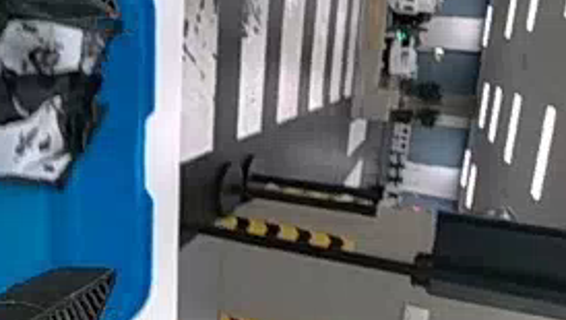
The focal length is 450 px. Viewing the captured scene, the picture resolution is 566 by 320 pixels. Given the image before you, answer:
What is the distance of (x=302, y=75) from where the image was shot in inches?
154.46

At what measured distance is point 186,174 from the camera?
2.23 metres

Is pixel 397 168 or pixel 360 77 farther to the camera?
pixel 397 168

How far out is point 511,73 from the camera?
28.202 feet

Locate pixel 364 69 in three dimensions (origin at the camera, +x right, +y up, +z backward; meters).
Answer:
(1.297, 1.455, -7.088)

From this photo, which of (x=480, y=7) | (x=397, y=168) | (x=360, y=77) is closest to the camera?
(x=360, y=77)

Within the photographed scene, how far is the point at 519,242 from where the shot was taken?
159.8 cm

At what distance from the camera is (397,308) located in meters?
2.49

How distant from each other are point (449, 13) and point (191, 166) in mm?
11764

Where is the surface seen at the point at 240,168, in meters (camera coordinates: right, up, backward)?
(-0.269, -0.050, -2.843)

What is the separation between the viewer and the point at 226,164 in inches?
105.02

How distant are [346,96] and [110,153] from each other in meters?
5.95

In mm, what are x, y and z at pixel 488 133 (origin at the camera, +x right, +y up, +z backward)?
(4618, 612, -10044)

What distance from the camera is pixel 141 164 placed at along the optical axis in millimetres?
435

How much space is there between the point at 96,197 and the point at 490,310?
239.6 centimetres

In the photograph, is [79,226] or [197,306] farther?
[197,306]

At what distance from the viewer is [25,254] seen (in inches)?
15.69

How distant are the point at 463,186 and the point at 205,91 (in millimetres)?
11370

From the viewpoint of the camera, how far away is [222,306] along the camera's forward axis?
282.7cm

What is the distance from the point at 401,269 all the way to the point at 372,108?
5.79 m

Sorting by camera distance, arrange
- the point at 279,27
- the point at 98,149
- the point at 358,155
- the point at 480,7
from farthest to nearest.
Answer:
the point at 480,7
the point at 358,155
the point at 279,27
the point at 98,149

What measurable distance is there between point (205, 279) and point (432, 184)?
11462 mm

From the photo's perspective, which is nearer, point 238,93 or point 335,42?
point 238,93
